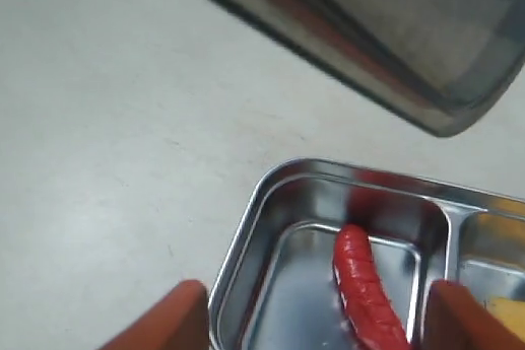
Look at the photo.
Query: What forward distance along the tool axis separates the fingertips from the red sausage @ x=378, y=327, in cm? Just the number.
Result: 16.3
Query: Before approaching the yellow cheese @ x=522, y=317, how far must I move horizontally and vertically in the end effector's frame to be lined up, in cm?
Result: right 12.6 and down 10.3
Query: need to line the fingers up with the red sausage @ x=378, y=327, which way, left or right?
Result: right
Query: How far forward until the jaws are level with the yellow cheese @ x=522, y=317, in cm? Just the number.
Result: 16.6
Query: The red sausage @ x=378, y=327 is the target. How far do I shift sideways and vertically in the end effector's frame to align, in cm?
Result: right 3.7 and down 10.8
